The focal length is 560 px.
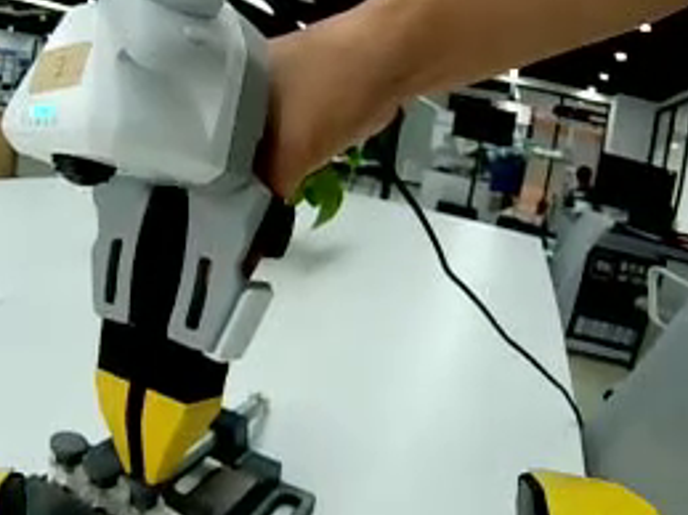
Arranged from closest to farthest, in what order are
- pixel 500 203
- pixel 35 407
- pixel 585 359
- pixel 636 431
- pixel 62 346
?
pixel 35 407 < pixel 636 431 < pixel 62 346 < pixel 585 359 < pixel 500 203

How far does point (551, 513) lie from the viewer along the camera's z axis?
3.59 inches

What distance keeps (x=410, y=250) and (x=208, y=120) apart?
109.8cm

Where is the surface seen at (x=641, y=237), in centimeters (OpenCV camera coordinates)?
(163.4, -9.6, 276.3)

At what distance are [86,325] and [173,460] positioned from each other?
0.35 m

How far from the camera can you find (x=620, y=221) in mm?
3062

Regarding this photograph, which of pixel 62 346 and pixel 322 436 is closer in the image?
pixel 322 436

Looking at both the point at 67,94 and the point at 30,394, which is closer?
the point at 67,94

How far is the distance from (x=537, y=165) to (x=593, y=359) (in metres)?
3.15

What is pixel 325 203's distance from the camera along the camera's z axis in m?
0.91

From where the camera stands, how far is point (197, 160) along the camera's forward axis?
0.582ft

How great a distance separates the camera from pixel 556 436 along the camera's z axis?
1.598 ft

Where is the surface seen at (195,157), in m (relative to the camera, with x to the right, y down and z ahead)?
(-0.048, -0.033, 0.176)

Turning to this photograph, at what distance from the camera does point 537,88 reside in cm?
598.4

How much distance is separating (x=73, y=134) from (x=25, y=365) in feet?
1.09

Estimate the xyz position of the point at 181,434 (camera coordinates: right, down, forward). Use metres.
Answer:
(-0.064, 0.073, 0.214)

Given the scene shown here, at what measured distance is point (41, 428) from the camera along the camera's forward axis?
329mm

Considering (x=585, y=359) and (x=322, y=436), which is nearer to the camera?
(x=322, y=436)

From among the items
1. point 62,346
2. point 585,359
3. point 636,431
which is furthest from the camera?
point 585,359

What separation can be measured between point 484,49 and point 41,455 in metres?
0.34

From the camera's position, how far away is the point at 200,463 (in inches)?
11.90

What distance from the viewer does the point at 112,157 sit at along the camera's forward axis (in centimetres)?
16.2

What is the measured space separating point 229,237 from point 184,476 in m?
0.16
